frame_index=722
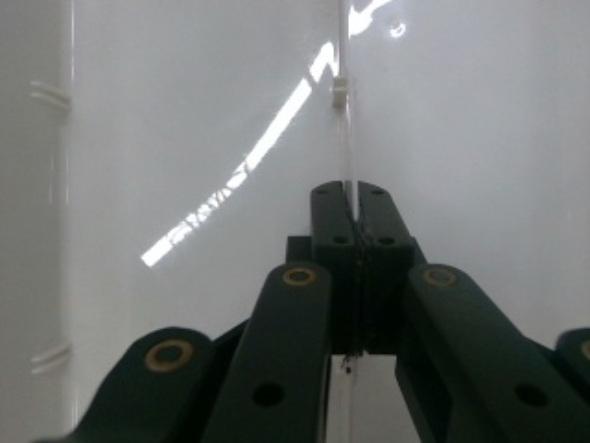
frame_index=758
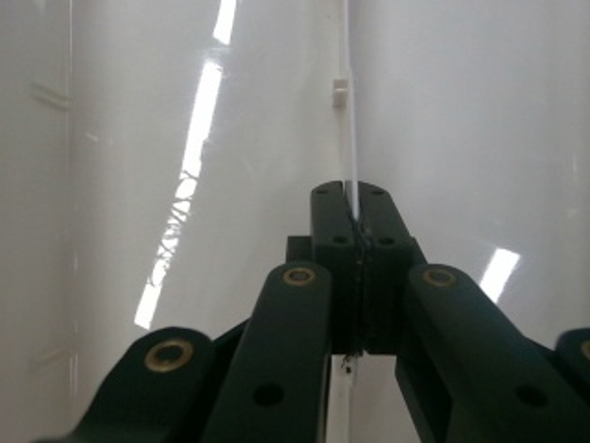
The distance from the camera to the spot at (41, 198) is 173 mm.
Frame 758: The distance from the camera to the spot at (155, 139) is 186 mm.
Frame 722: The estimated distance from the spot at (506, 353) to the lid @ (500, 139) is 116 mm.
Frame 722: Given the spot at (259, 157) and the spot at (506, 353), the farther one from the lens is the spot at (259, 157).
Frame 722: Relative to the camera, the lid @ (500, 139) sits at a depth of 150 mm.
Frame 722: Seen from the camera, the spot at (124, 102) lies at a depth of 166 mm.
